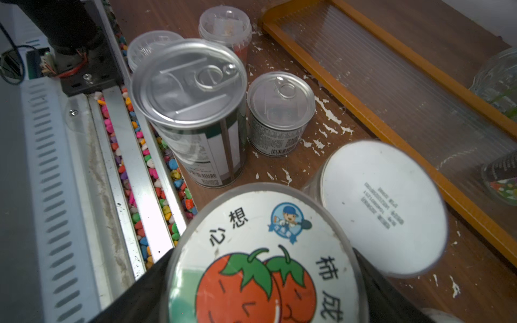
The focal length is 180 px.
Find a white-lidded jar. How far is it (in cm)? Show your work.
Position in the image: (225, 25)
Edges: (203, 12), (249, 42)
Span in pixels = √((249 - 203)² + (42 - 12)²) = 55 px
True span ≈ 7.4 cm
Depth = focal length · true span / span in pixels = 180 · 7.4 / 55 = 24.2 cm
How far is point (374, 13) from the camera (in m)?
0.407
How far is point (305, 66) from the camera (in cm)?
28.7
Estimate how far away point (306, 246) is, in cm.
7.4
